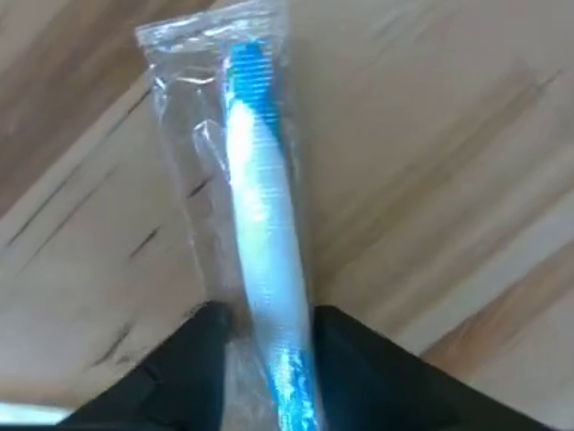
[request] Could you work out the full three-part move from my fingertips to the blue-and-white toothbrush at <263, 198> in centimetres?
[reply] left by 0.2, then up by 3.3, then back by 1.0
